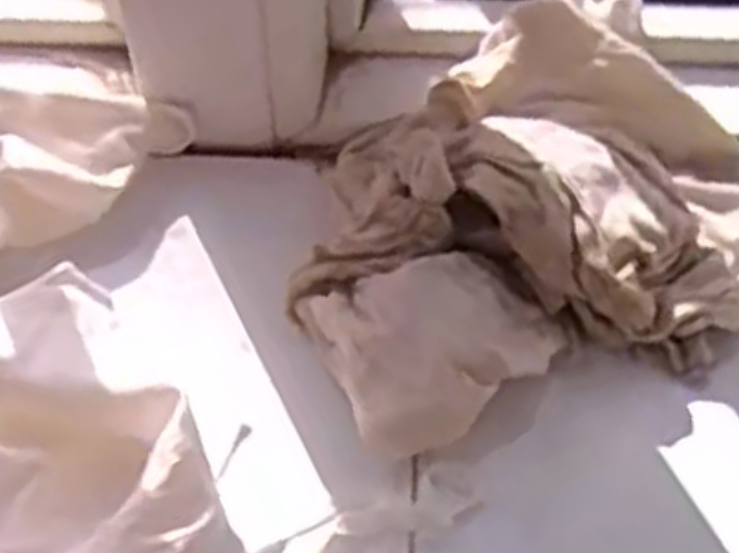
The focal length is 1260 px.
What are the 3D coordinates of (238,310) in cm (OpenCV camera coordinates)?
(-5.4, 1.4, 51.4)

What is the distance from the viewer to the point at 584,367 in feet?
1.611

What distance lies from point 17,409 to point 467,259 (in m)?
0.183

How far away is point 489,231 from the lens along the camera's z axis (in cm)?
51.6

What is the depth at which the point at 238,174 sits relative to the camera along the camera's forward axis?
0.554 metres

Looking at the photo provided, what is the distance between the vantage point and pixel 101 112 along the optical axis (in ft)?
1.745

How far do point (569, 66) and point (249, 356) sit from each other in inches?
7.33

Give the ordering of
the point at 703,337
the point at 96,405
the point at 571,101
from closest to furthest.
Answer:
1. the point at 96,405
2. the point at 703,337
3. the point at 571,101

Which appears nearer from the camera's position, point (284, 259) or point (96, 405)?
point (96, 405)

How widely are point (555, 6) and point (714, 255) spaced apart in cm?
12.9

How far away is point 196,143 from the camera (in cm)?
55.7

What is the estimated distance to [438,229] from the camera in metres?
0.505

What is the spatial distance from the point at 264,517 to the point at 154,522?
46mm

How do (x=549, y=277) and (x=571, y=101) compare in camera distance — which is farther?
(x=571, y=101)

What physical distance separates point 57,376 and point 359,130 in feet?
0.590

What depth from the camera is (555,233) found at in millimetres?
481

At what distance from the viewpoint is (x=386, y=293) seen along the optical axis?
0.492 m

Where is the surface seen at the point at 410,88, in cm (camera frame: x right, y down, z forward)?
(1.8, -8.1, 55.5)

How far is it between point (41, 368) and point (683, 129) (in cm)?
28.8

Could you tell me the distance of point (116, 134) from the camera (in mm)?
532

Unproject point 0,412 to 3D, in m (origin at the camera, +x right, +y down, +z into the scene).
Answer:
(-0.138, 0.051, 0.462)

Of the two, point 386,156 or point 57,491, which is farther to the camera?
point 386,156

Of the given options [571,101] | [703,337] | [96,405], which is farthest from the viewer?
[571,101]
